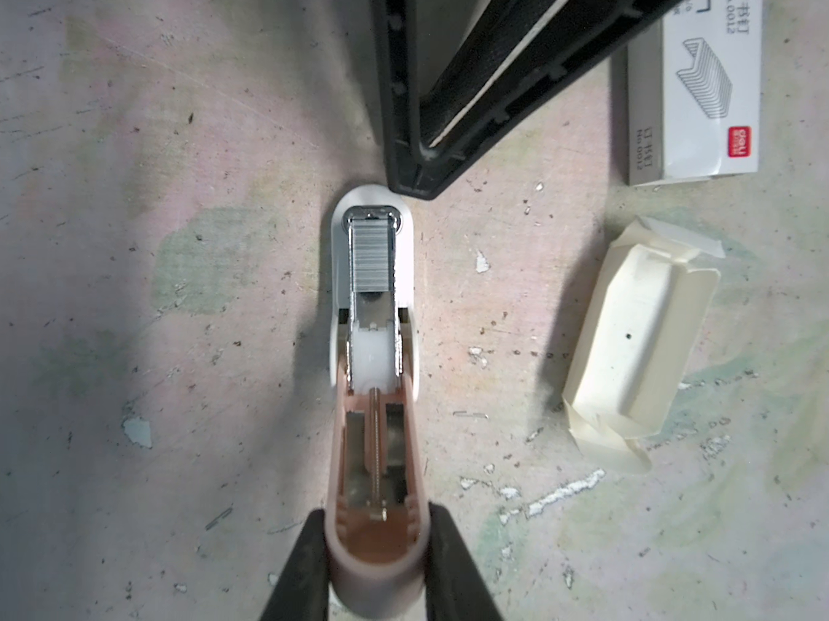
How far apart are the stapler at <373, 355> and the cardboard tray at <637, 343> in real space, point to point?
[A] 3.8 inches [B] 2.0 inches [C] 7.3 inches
A
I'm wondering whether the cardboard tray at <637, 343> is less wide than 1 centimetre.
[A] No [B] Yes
A
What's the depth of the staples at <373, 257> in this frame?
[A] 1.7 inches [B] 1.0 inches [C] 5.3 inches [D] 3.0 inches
C
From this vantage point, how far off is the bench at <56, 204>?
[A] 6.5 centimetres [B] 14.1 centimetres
B
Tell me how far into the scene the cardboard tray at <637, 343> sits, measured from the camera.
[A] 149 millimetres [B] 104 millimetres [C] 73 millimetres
A
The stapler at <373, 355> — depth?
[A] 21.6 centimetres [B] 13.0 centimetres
B
